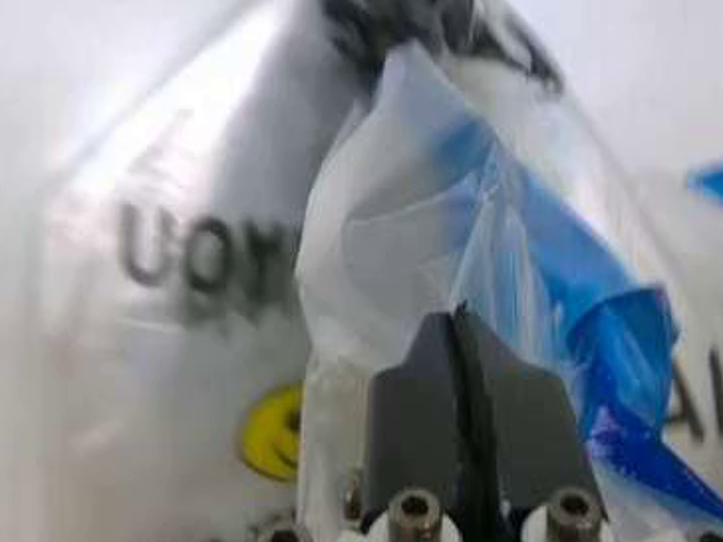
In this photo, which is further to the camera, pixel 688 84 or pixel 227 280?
pixel 688 84

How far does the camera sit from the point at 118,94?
329 millimetres

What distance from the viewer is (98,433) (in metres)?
0.343

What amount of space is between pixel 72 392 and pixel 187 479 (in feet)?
0.230

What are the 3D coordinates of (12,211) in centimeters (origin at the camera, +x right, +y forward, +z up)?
(-16.8, 32.8, 2.1)

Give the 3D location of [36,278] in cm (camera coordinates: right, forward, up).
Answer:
(-16.3, 33.8, -0.4)

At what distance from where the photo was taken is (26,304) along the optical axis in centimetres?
34.6

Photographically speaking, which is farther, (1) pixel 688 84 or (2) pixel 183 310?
(1) pixel 688 84

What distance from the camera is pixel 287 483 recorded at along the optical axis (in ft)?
1.292

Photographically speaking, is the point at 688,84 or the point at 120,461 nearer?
the point at 120,461

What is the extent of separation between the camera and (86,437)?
34.2 centimetres

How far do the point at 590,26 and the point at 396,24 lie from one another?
0.597 feet

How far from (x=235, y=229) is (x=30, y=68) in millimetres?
105

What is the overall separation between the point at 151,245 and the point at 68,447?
0.094 meters

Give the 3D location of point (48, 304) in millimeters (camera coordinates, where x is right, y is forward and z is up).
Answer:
(-153, 329, -13)

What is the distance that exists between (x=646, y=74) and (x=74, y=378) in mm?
411

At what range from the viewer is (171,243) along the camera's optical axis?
1.077 feet

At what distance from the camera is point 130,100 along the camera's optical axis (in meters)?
0.331

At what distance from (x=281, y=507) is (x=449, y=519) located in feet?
1.049

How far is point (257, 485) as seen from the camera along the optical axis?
0.384 m

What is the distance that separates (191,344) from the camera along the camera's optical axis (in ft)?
1.126
